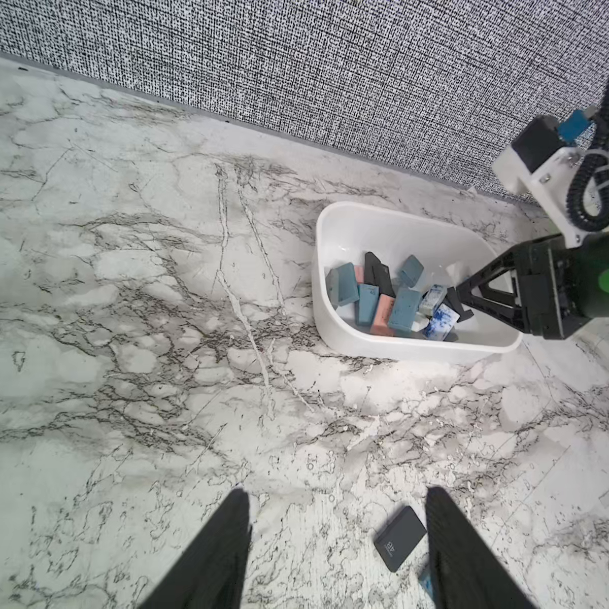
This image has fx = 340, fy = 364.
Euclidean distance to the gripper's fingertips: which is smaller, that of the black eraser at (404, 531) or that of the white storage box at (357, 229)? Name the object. black eraser
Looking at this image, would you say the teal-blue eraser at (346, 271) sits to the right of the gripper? yep
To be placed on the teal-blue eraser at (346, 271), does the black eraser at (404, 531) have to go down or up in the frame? up
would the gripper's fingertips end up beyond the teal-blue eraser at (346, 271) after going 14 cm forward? nope
